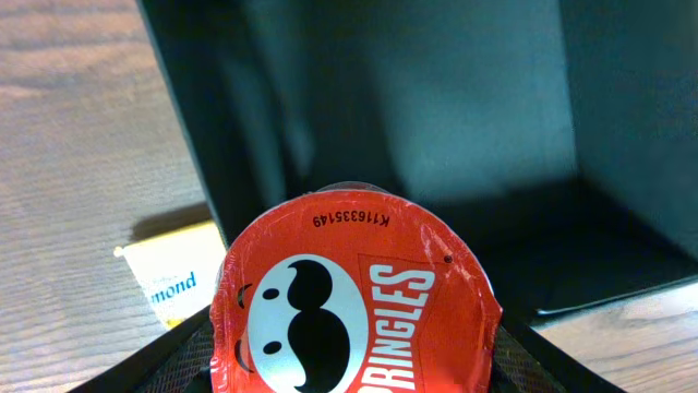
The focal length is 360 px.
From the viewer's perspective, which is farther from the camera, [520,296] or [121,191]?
[121,191]

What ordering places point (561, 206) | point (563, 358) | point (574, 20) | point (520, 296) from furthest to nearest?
point (561, 206) → point (574, 20) → point (520, 296) → point (563, 358)

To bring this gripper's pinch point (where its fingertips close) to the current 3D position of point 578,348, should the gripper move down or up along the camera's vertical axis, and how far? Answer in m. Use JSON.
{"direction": "down", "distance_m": 0.074}

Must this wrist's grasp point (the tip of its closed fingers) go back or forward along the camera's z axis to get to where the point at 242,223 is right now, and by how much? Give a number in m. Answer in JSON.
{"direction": "forward", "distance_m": 0.070}

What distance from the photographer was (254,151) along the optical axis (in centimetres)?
19.9

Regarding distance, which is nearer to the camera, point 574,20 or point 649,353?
point 574,20

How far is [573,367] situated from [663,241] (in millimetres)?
154

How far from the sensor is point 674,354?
25.8 centimetres

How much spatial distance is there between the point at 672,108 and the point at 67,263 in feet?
1.043

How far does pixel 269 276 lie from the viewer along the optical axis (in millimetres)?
79

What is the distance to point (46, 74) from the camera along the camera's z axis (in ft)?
0.603

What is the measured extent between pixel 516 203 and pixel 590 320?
0.355 ft

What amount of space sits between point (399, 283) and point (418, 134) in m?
0.140

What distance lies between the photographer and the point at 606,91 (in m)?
0.180

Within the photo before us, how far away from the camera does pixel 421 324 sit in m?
0.080

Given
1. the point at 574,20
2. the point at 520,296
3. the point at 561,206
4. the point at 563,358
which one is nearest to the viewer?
the point at 563,358

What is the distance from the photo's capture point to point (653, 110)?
0.517 ft

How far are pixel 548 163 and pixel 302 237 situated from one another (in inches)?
7.54

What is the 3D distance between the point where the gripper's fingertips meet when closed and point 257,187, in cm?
12.6

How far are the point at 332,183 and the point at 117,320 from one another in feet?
0.515

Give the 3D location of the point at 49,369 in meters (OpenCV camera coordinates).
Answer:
(-0.188, 0.107, 0.219)

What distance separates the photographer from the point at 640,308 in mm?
247

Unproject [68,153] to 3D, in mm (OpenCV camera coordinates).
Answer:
(-156, -24, 193)

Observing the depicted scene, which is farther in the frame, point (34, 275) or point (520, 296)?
point (34, 275)

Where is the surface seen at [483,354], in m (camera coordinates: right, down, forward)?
(0.029, 0.035, 0.078)

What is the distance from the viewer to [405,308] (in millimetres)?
80

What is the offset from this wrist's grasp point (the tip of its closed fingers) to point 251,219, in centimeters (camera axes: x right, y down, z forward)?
(-5.1, -2.2, 8.8)
